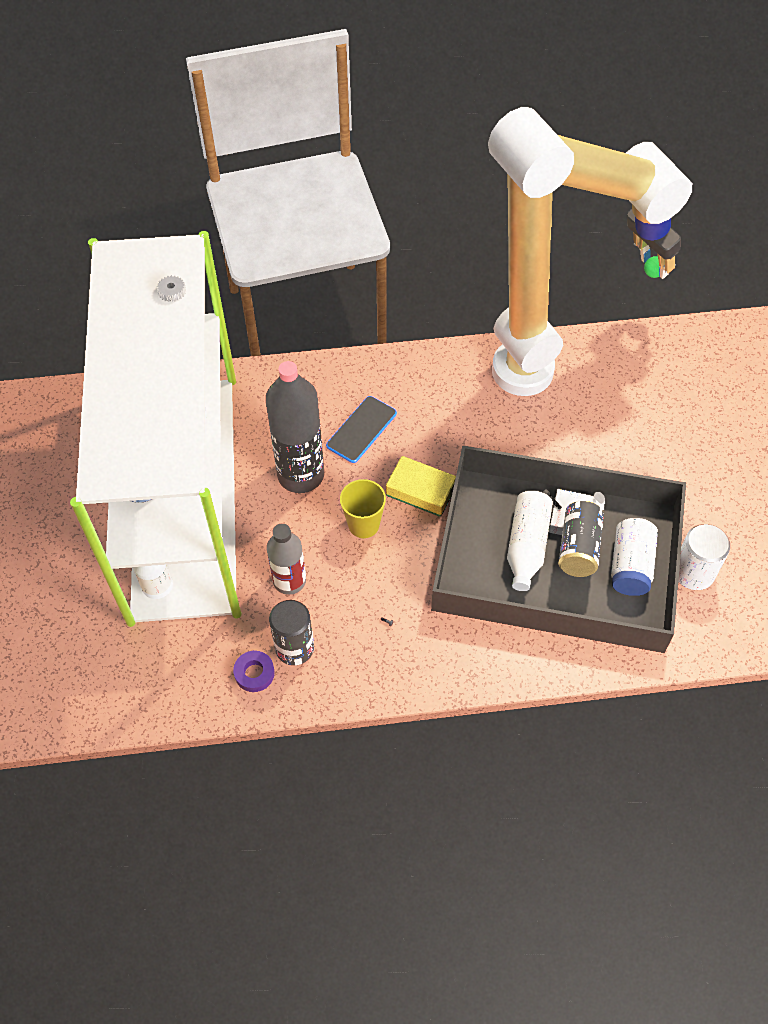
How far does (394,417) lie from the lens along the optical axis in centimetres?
215.7

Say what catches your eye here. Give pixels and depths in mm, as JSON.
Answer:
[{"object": "can", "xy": [581, 538], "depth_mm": 1900}]

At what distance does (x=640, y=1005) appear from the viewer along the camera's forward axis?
8.193 ft

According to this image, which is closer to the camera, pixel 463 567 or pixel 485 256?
pixel 463 567

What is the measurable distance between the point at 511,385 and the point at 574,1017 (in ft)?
4.601

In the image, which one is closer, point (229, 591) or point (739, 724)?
point (229, 591)

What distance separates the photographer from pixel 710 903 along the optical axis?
8.558 ft

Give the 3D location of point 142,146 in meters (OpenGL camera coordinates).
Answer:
(-0.839, 1.269, -3.925)

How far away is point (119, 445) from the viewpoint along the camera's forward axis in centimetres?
164.9

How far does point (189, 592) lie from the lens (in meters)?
1.960

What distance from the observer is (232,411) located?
2.161 meters

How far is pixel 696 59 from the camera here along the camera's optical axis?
4150mm

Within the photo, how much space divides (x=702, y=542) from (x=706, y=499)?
196 millimetres

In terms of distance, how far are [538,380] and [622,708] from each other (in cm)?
106.5

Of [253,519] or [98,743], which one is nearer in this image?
[98,743]

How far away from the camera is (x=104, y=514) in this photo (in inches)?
80.77

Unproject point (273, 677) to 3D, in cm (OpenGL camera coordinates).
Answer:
(-18.4, -27.6, -188.2)

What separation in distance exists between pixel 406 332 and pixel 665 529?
5.365 feet
